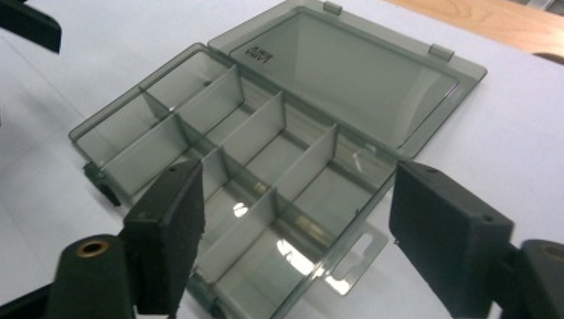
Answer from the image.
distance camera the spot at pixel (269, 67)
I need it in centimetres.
31.0 cm.
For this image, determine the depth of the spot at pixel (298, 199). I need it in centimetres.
23.7 cm.
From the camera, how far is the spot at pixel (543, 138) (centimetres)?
25.4 cm.
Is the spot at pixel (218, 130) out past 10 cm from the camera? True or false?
True.
